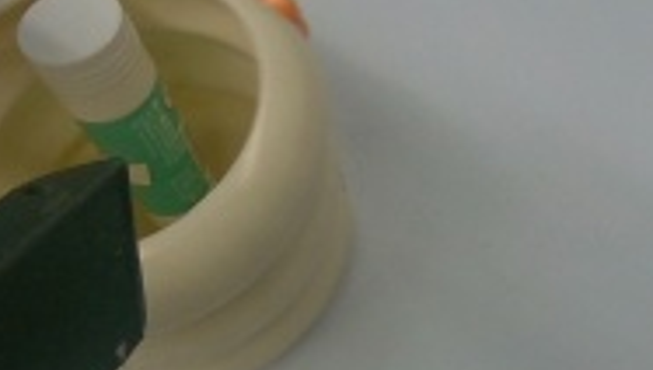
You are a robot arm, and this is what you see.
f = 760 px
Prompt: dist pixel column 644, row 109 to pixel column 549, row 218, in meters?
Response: Approx. 0.059 meters.

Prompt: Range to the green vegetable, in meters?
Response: No green vegetable in view, so I can't say.

